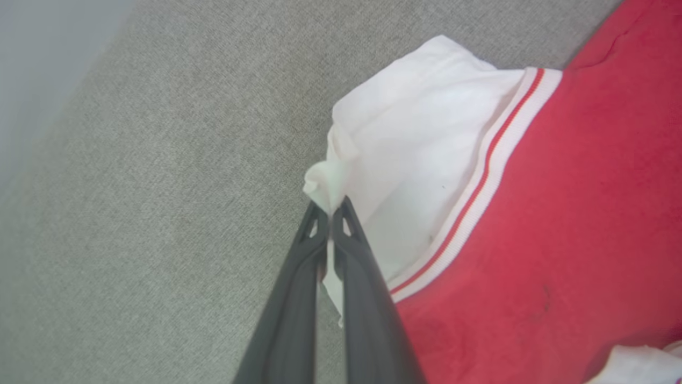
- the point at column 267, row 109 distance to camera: 15.3 cm
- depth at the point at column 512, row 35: 14.1 cm
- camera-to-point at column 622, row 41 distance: 13.4 cm
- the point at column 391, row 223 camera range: 15.5 cm
